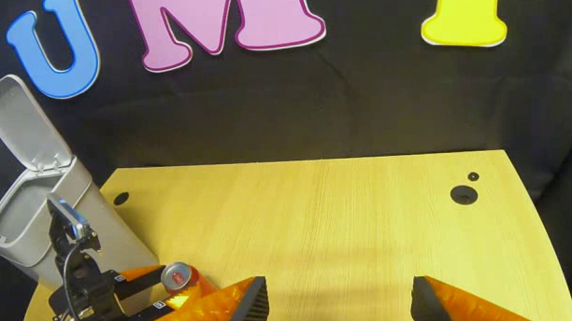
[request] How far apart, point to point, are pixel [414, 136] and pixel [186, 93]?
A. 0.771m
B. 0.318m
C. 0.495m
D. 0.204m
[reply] C
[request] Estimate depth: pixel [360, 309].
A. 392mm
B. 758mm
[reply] A
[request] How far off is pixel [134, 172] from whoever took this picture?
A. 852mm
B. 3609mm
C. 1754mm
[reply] A
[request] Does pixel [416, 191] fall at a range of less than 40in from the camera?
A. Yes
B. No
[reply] A
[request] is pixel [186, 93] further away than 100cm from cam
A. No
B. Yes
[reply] A
